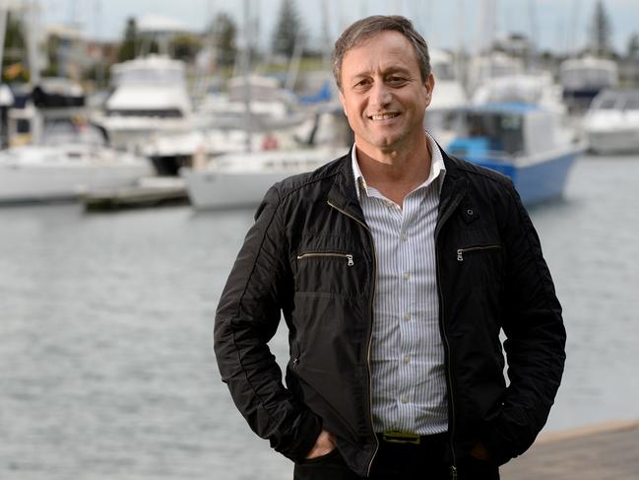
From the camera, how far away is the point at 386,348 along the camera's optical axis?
2.89 metres

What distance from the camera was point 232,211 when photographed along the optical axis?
108 feet

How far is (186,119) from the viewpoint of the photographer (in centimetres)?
4562

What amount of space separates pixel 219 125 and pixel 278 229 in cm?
4236

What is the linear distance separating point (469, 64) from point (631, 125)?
25.1ft

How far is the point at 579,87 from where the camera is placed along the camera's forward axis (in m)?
78.2

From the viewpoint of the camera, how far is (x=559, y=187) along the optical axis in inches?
1303

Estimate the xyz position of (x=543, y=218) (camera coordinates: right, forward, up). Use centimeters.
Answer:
(514, 3048, 50)

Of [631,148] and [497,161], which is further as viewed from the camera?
[631,148]

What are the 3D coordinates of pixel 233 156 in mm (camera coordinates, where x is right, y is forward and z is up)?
(-2122, 32844, 2073)

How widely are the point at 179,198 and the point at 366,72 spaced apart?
1285 inches

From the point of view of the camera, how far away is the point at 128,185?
36.5m

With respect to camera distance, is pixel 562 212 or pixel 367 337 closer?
pixel 367 337

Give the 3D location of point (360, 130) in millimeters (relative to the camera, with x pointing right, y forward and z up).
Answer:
(92, 2961, 244)

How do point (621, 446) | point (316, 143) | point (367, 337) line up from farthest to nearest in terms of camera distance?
point (316, 143)
point (621, 446)
point (367, 337)

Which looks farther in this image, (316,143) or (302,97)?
(302,97)

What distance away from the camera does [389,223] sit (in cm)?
293

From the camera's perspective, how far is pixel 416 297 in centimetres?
290

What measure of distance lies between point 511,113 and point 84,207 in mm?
11366

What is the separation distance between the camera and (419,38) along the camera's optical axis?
9.82ft

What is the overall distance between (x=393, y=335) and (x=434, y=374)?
12cm

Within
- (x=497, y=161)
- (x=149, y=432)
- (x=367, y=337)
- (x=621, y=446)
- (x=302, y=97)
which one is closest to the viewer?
(x=367, y=337)

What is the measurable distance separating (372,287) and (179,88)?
44938 mm
